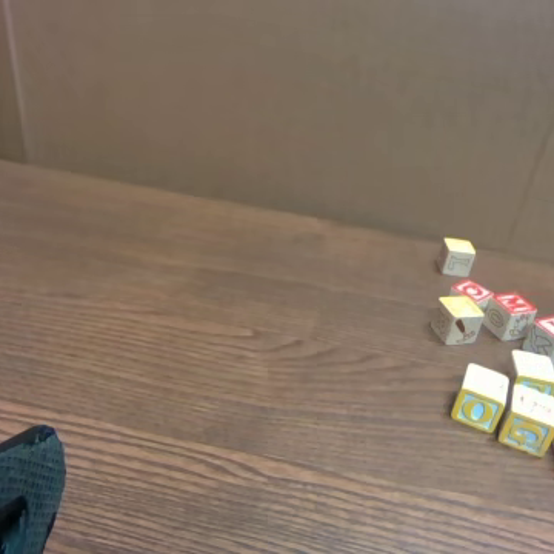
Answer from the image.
How far away from the fingertips is the pale block at 479,405? Round it. Don't use digits.
twenty-seven centimetres
